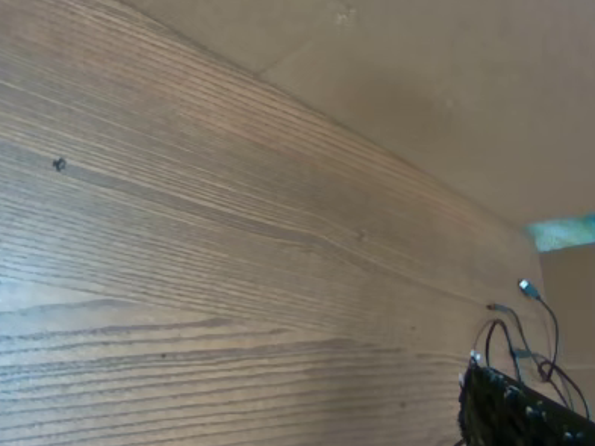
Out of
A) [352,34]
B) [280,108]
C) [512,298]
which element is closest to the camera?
[352,34]

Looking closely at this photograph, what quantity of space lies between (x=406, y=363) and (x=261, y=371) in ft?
0.757

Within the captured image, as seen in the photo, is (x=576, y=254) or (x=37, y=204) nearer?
(x=37, y=204)

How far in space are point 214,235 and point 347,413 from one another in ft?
0.745

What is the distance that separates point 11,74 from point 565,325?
979 millimetres

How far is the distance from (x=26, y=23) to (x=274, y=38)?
0.222 meters

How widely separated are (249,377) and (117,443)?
127 millimetres

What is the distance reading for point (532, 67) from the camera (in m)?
0.530

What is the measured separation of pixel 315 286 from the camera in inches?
20.03

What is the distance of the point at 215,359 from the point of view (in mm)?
396

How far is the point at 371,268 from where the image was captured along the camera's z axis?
1.936 ft

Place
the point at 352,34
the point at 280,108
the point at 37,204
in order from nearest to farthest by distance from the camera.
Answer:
the point at 37,204
the point at 352,34
the point at 280,108

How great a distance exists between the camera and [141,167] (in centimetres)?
38.5

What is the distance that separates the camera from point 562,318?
3.179 ft

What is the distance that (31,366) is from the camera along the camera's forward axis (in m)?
0.290

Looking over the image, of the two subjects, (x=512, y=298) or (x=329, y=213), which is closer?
(x=329, y=213)

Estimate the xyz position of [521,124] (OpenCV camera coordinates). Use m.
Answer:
(0.267, -0.120, 0.633)

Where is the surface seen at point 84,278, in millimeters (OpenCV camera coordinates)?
(-149, 39, 328)

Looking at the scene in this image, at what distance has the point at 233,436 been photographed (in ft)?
1.290

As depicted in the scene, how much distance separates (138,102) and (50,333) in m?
0.200

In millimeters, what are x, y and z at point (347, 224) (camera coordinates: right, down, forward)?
(54, 1, 575)

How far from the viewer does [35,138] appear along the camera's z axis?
1.062 ft

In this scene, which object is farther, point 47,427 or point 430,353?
point 430,353
